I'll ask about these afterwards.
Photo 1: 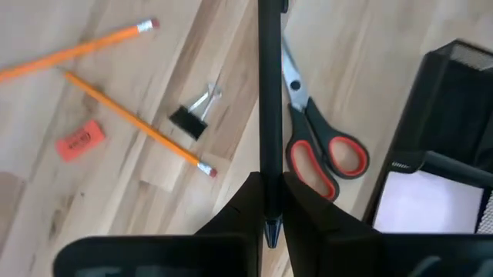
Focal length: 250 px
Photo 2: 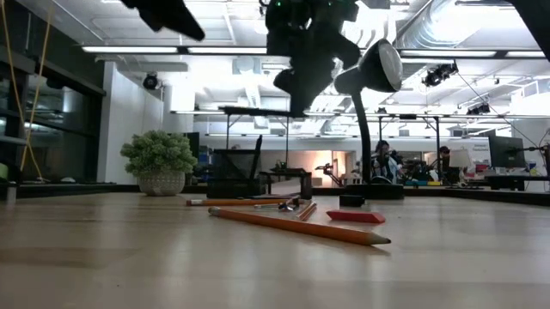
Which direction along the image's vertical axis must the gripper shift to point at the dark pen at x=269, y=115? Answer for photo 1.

up

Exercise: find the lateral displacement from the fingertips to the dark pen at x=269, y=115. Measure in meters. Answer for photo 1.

0.003 m to the left

